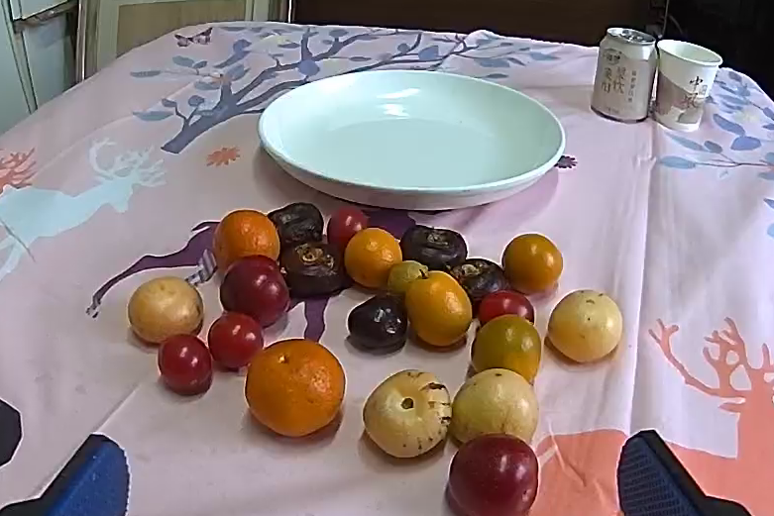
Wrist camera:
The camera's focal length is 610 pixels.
**Question:** Sweeping a sheet leftward across the whole view, which ends up covered first: the dark red fruit located at (495, 474) or the paper cup?
**Answer:** the paper cup

**Question:** Swinging the camera to the right, is the paper cup lost from view later or earlier than the middle of the current shot?
**Answer:** later

**Question:** If the orange located at (296, 380) were spun around to face directly toward the dark red fruit located at (495, 474), which side of the picture would it be facing, right or left?
**Answer:** right

**Question:** Using a camera frame where z increases straight out from the lens, is the z value of the dark red fruit located at (495, 474) smaller than that of the paper cup?
**Answer:** yes

**Question:** With two side-by-side cameras at this spot, which would have the bigger pixel offset between views: the paper cup or the orange located at (296, 380)?
**Answer:** the orange

